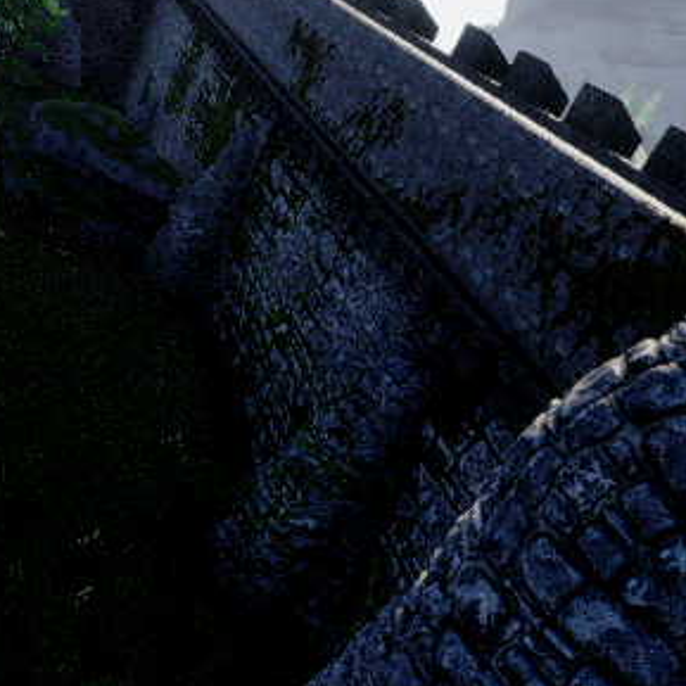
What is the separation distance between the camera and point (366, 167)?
16.9 meters

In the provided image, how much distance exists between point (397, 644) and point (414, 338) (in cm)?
821

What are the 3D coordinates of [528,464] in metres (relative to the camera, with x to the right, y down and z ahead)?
(1.54, 1.04, 6.37)

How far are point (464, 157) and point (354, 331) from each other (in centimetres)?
457

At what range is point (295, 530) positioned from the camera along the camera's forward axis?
14542 millimetres

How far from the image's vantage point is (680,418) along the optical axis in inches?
222

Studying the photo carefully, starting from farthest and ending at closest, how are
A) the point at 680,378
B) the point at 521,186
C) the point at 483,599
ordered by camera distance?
the point at 521,186, the point at 483,599, the point at 680,378

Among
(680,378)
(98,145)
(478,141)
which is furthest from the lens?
(98,145)

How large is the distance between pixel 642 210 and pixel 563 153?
195cm

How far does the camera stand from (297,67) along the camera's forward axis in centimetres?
2150

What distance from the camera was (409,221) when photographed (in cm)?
1481

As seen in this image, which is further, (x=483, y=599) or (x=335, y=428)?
(x=335, y=428)

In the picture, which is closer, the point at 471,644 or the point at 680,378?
the point at 680,378

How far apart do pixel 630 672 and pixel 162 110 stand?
115 ft

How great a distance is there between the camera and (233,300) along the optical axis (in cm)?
2341

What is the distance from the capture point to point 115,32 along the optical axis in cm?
4437

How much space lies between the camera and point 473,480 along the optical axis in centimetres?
1243

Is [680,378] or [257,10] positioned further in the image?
[257,10]

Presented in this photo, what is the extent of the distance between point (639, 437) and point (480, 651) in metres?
2.25

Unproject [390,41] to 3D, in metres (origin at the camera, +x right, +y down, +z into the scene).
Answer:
(1.00, -6.45, 17.19)

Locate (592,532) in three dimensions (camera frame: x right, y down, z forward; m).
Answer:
(1.91, 1.48, 5.82)

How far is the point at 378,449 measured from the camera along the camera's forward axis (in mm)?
14140

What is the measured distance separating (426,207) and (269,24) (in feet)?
41.7
